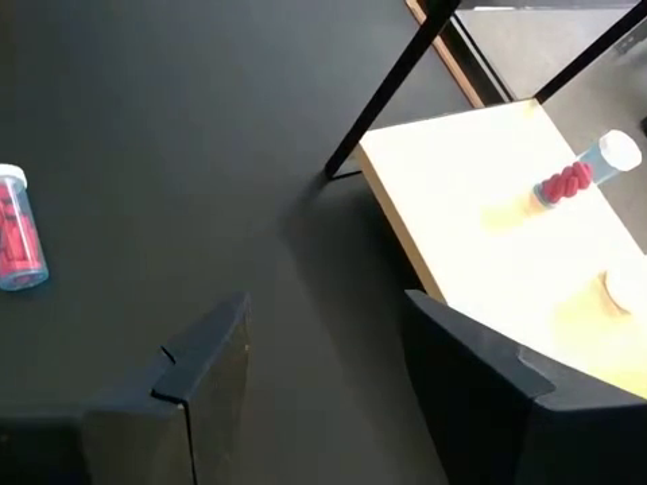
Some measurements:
how much deeper in the frame is the spot at <398, 280> than the spot at <436, 309>
I need it in mm.
Answer:
216
From where this photo was taken, how far away is the red-pill bottle at <4, 225>, in mm?
Answer:
209
Estimate the camera's range to the spot at <410, 196>. I need it in mm.
Answer:
288
Quick one: depth of the spot at <450, 293>, in mm?
Answer:
268
Which is farther out, the spot at <549, 344> or the spot at <306, 461>?
Answer:
spot at <549, 344>
Tell me the distance between the red-pill bottle at <4, 225> and the spot at <531, 163>. I need it in mm.
Answer:
354
How far away from the viewer does the spot at <531, 163> sit, in mm?
Answer:
349
